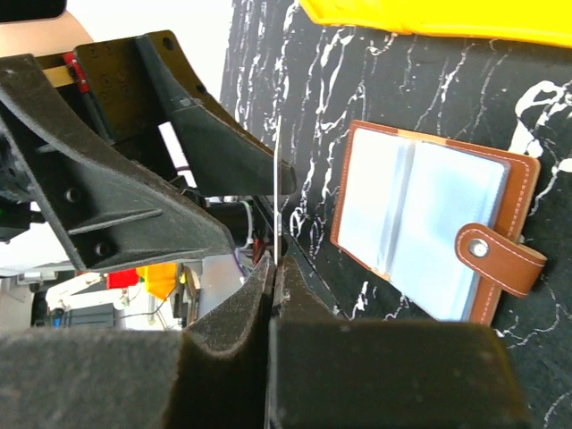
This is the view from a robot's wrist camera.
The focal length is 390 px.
> In a horizontally flipped print of this photo, which half, left or right, should you tell a friend to check for the wallet?
Left
> If the camera turned away from the wallet by mistake, from which edge of the view would the wallet leave, right or left?
Right
